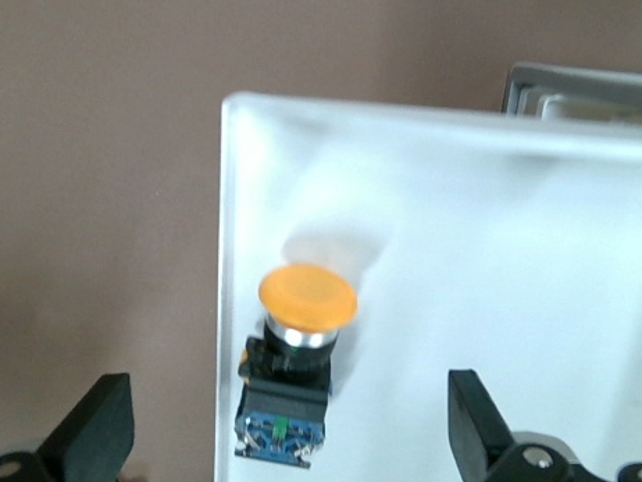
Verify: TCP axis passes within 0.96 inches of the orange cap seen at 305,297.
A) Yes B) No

A

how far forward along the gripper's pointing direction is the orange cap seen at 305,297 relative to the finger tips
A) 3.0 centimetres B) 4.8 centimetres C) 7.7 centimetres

B

